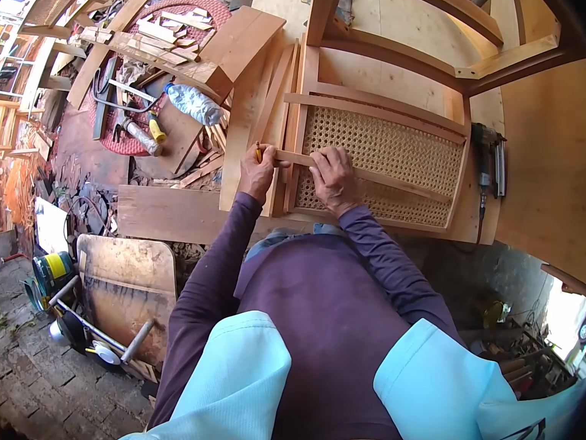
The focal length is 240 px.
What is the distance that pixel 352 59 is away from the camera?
521 millimetres

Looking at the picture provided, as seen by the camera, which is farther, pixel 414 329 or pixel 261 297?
pixel 261 297

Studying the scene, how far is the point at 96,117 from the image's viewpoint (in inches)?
20.22

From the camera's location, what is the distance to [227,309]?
0.37 metres

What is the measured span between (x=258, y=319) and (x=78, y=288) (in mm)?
1949

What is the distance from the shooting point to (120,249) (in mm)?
1115

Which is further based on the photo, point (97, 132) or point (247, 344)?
point (97, 132)

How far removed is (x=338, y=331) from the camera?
25.3 centimetres

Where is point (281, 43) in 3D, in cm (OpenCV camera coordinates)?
(-1.8, -46.6, 49.4)

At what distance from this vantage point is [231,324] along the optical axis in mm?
163

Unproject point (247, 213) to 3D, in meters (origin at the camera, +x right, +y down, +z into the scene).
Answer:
(-0.083, -0.012, 0.422)

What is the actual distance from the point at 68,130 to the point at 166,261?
1.45 meters

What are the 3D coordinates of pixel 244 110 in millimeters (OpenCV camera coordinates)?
(-117, -272, 530)

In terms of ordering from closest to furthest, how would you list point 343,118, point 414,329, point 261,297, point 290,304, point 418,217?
1. point 414,329
2. point 290,304
3. point 261,297
4. point 343,118
5. point 418,217

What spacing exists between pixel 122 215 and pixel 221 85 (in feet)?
3.51

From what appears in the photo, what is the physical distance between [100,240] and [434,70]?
180.1cm

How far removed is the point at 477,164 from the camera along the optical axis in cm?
56.6

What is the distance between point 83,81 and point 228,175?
0.77 meters

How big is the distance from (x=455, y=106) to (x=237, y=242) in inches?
26.84

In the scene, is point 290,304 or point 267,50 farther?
point 267,50

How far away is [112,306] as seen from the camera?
3.743ft

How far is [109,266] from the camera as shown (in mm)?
1125

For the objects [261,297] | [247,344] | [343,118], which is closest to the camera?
[247,344]
